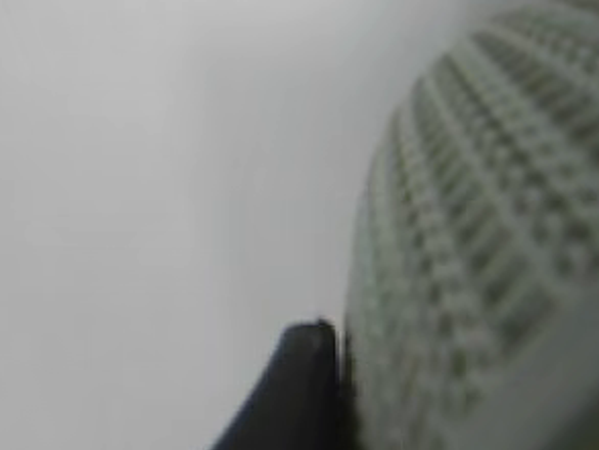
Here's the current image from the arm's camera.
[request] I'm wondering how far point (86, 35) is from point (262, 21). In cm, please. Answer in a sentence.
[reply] It comes to 4.1 cm.
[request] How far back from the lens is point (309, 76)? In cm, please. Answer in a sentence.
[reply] The depth is 21.9 cm.
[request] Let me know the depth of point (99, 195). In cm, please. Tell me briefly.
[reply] Looks like 23.8 cm.
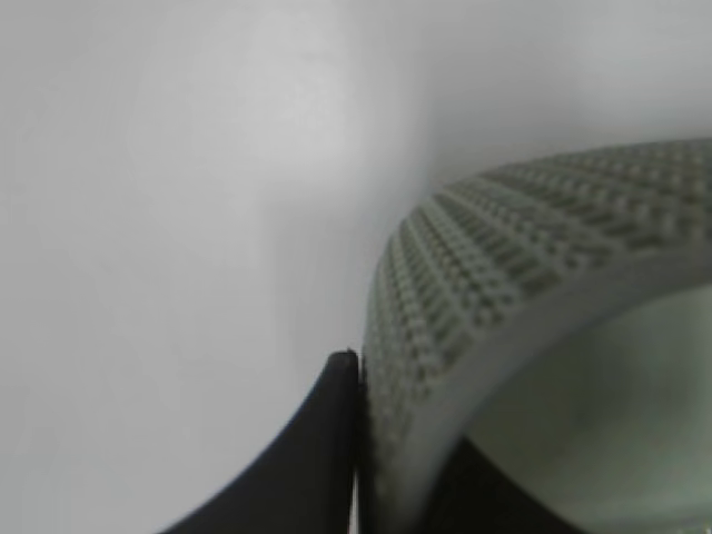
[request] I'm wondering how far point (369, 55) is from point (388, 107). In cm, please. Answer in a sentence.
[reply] It comes to 2.0 cm.
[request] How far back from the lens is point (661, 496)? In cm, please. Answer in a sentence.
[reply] The depth is 17.3 cm.
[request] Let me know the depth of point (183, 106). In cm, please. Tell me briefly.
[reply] Looks like 21.6 cm.
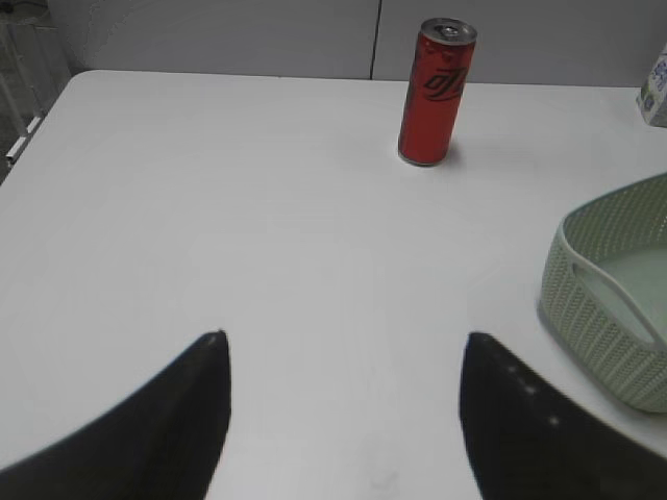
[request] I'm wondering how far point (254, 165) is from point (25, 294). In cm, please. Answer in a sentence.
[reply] It comes to 24.7 cm.
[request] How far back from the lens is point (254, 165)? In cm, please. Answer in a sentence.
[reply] The depth is 55.8 cm.
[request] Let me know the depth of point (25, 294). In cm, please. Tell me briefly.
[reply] Looks like 42.4 cm.
